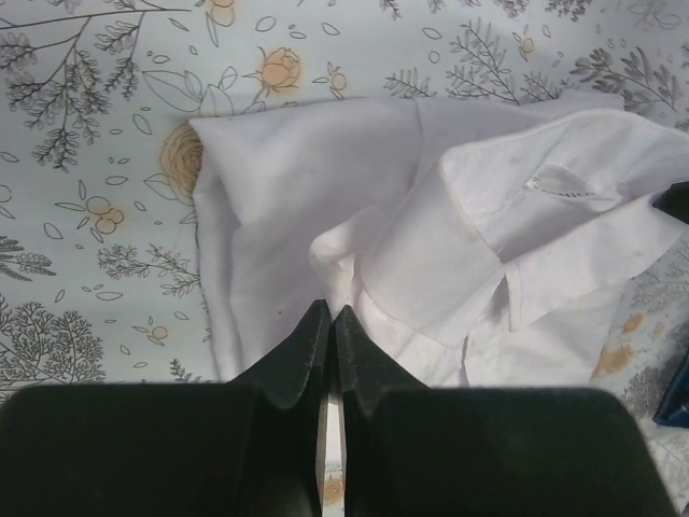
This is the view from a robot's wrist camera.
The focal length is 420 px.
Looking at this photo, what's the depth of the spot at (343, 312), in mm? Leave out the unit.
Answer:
130
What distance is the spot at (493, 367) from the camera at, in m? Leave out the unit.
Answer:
0.256
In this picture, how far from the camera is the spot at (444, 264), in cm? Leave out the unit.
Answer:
15.1
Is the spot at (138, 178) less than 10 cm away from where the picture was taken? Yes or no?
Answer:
no
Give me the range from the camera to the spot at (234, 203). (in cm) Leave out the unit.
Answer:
18.3
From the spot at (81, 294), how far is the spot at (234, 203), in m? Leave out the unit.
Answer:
0.091
